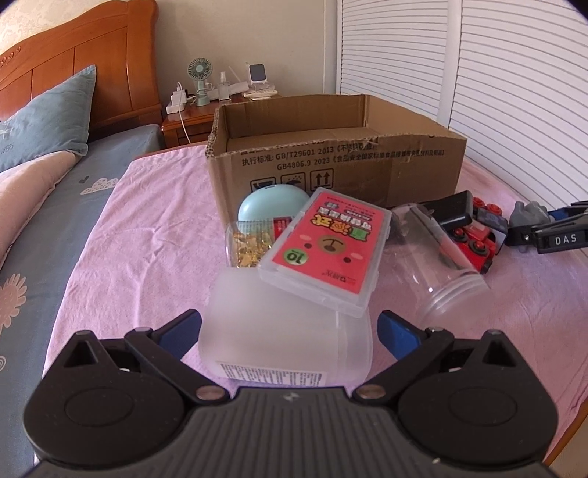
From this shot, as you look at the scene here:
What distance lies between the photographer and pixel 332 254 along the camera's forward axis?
0.452 feet

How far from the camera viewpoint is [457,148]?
0.225 meters

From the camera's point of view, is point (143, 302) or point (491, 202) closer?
point (143, 302)

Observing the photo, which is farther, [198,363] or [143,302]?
[143,302]

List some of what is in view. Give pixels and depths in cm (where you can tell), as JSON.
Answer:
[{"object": "frosted plastic box", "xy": [283, 331], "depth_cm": 11.9}, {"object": "clear jar", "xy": [433, 257]}, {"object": "pink label", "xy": [325, 253], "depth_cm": 13.8}, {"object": "small fan", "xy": [200, 78], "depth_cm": 90.4}, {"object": "blue pillow", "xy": [47, 117]}, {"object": "open cardboard box", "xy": [330, 162], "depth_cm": 21.0}]

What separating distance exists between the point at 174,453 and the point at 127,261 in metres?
0.220

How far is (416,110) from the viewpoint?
28.98 inches

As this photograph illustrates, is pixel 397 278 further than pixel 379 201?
No

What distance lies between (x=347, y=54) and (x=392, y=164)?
1.144 metres

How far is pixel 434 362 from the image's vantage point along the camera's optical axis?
0.071m

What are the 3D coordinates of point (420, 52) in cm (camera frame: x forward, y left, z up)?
(60.7, -39.9, 59.8)

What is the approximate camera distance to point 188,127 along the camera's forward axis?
2.698 ft

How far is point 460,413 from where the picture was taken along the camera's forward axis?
44mm

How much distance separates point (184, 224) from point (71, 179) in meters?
0.633

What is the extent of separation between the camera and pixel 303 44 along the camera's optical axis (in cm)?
105.4

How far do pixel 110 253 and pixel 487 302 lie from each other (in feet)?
1.024

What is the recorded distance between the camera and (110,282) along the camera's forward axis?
0.656 ft

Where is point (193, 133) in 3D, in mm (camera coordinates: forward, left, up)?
(841, 331, 392)
